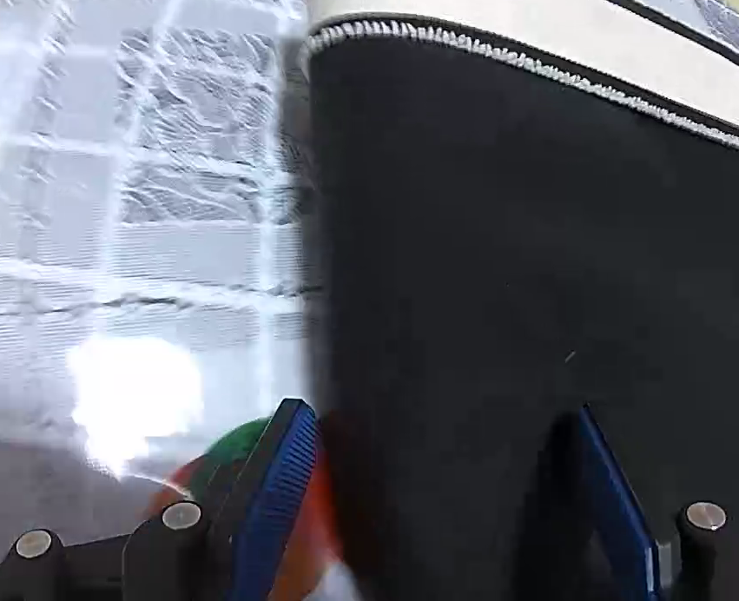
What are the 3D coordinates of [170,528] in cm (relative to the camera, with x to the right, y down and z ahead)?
(-3.2, 3.5, 7.4)

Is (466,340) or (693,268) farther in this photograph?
(693,268)

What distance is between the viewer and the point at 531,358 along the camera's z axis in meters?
0.12

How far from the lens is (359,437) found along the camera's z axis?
0.384 ft

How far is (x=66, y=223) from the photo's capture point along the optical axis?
0.13 m

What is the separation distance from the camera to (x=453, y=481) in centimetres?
11.1

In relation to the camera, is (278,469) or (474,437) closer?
(278,469)

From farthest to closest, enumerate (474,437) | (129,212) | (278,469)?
1. (129,212)
2. (474,437)
3. (278,469)

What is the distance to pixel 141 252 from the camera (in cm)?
13.2

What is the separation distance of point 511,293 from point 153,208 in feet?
0.32

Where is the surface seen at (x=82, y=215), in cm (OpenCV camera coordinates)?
(-7.9, -2.2, 12.9)

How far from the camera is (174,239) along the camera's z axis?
13.7 cm

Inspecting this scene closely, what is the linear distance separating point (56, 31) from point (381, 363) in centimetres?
15.6

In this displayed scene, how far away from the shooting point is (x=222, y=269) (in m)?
0.14

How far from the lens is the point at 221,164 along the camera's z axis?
0.497 ft

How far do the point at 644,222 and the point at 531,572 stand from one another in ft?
0.36

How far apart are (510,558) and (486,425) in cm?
3.2

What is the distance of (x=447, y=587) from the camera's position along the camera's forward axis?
105 mm

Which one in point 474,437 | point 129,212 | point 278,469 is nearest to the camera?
point 278,469

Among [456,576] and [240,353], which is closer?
[456,576]

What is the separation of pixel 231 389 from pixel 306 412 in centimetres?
2.4

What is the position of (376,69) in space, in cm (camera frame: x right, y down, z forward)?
(0.1, -6.0, 12.9)

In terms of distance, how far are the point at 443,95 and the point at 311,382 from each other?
3.21 inches
